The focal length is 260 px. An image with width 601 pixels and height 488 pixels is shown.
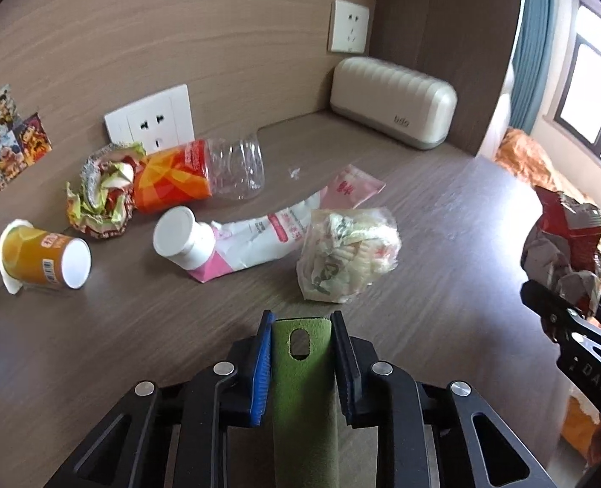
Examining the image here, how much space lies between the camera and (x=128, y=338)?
127mm

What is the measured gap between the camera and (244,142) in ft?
0.607

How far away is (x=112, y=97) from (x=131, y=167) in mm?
74

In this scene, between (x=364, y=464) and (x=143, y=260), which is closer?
(x=364, y=464)

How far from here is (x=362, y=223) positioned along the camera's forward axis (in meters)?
0.133

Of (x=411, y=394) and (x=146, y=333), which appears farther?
(x=146, y=333)

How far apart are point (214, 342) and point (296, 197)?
13.6cm

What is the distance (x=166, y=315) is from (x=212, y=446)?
11.4 cm

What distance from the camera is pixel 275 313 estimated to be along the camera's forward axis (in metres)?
0.148

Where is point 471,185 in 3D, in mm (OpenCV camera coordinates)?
(210, -76, 269)

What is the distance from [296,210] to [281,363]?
127 millimetres

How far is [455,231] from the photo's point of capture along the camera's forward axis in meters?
0.207

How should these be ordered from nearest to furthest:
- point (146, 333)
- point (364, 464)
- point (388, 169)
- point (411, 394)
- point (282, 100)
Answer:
point (411, 394) < point (364, 464) < point (146, 333) < point (388, 169) < point (282, 100)

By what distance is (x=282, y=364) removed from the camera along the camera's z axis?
9.2 cm

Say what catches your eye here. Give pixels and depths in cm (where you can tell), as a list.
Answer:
- flat green felt sleeve (304,425): 8.2 cm
- wall socket (349,26)
- foil wrapper (100,195): 15.5 cm
- crushed plastic bottle (196,177): 17.7 cm
- wooden desk (448,210): 22.6 cm
- crumpled clear wrapper (348,256)

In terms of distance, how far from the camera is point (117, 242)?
0.176 m

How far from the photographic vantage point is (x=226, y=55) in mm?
212

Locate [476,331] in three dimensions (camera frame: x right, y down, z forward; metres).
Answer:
(0.120, 0.057, 0.142)
